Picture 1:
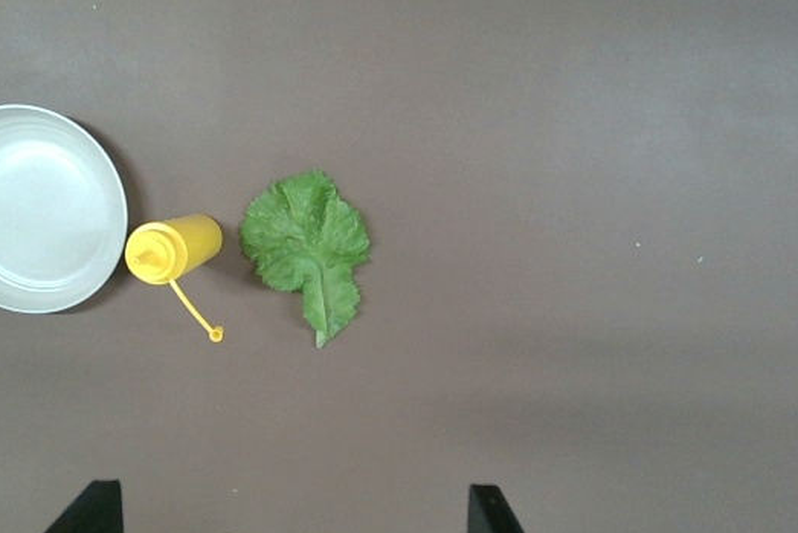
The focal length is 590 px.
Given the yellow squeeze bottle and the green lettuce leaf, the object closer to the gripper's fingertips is the yellow squeeze bottle.
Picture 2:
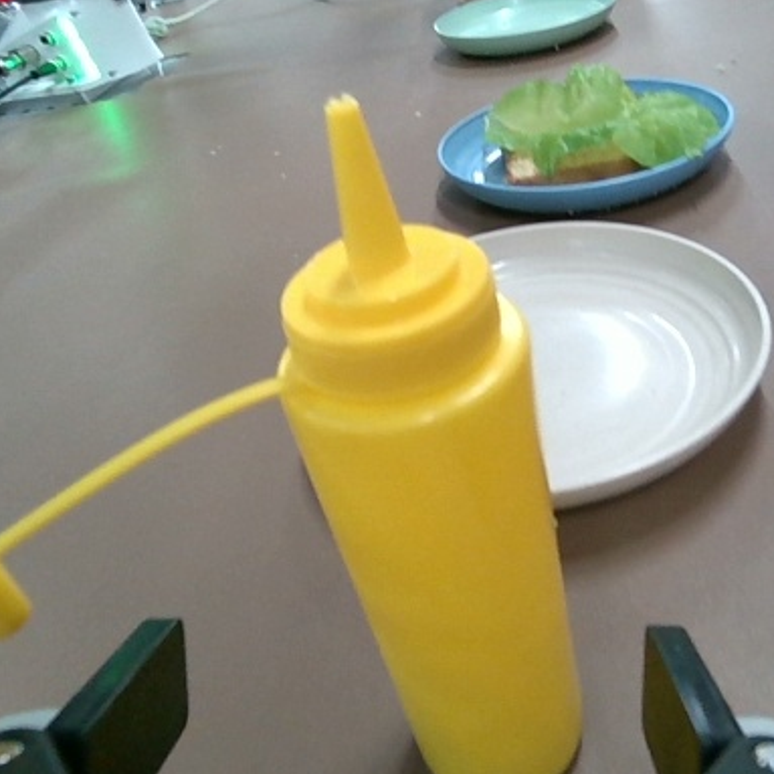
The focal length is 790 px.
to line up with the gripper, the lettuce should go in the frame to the left.
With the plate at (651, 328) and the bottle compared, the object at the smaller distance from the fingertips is the bottle.
